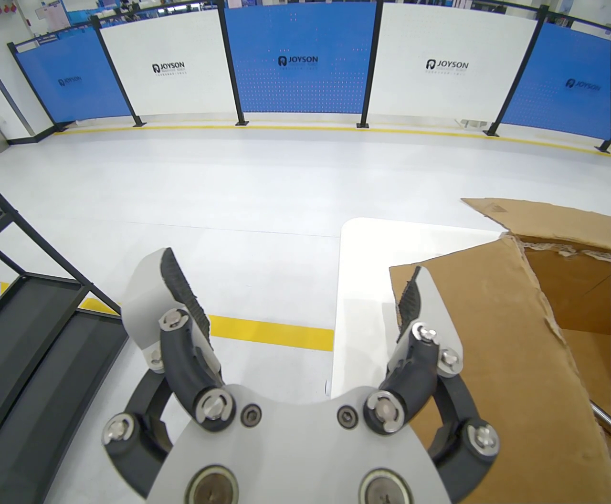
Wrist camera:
Operator: For this image, determine the depth of the spot at pixel <208, 37>. (in m)
Robot: 2.20 meters
Operator: The spot at pixel <469, 142> — depth? (in m)
Robot: 2.35 meters
Operator: camera to the spot at pixel <67, 198> longer than camera to the spot at pixel <344, 382>?
Robot: yes
